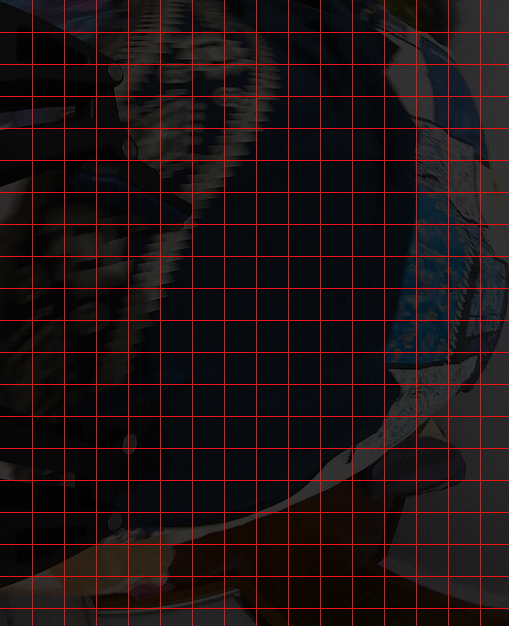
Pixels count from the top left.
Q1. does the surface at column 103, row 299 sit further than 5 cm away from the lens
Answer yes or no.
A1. yes

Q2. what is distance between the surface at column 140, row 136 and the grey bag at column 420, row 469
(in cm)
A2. about 130.0 cm

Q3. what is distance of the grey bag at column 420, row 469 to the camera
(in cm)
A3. about 88.5 cm

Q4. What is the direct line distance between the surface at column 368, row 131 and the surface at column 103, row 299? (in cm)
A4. about 17.9 cm

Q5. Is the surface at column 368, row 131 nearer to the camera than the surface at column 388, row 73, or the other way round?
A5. the surface at column 368, row 131

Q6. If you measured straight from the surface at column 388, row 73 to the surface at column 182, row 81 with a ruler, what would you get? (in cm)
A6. about 41.5 cm

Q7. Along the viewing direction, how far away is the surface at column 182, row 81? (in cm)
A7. about 9.0 cm

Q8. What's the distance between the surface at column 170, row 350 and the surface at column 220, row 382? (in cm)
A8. about 2.7 cm

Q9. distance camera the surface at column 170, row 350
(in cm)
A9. about 11.2 cm

